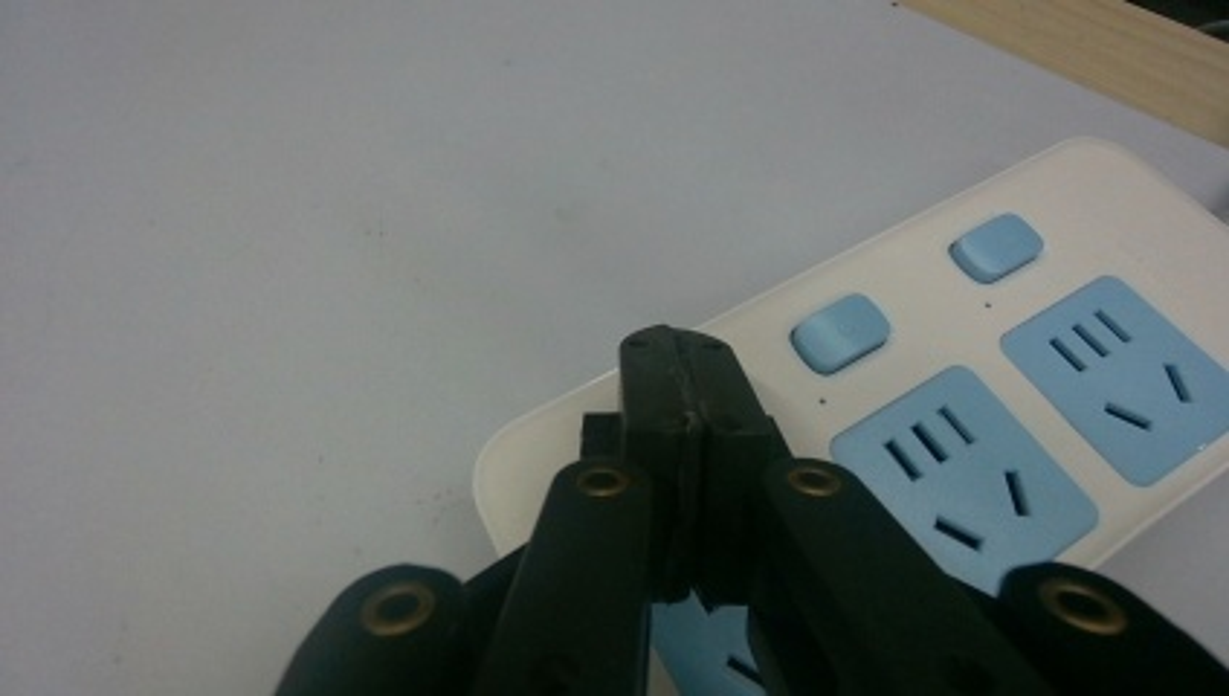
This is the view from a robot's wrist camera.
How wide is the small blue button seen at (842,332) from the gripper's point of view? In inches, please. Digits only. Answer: 0.4
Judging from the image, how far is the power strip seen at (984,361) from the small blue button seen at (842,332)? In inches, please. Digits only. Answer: 1.1
